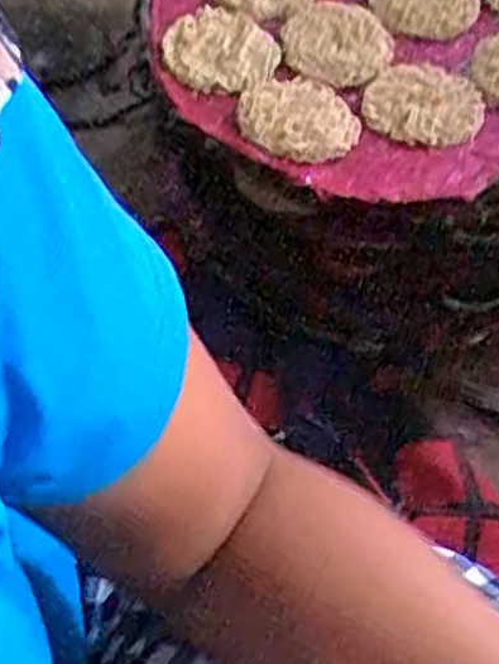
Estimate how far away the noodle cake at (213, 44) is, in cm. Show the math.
Endpoints: (160, 51), (281, 51)
True size ≈ 8.0 cm
Apparent size = 281 - 160 = 121 px
Focal length ≈ 930 px
Depth = focal length × true size / apparent size = 930 × 8.0 / 121 = 61.5 cm
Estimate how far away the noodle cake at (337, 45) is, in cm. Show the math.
Endpoints: (281, 43), (394, 43)
True size ≈ 7.5 cm
Apparent size = 394 - 281 = 113 px
Depth = focal length × true size / apparent size = 930 × 7.5 / 113 = 61.7 cm
